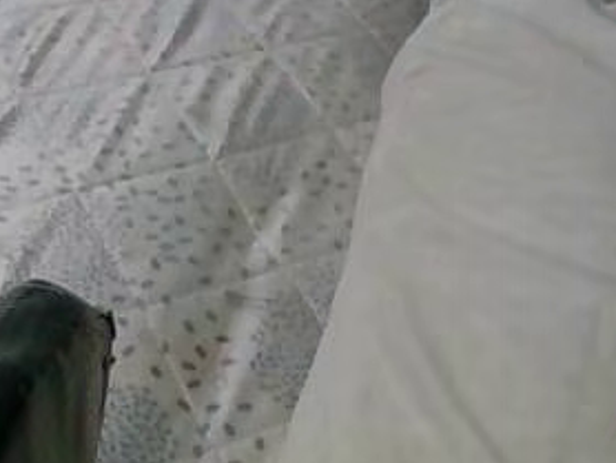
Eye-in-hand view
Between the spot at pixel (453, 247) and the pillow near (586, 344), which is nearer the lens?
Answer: the pillow near (586, 344)
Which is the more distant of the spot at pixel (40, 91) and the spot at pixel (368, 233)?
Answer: the spot at pixel (40, 91)
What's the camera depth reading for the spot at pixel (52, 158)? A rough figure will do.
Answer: 592 mm
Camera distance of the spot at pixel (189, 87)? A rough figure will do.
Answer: 657 mm
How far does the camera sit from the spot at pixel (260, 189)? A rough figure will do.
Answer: 601 mm
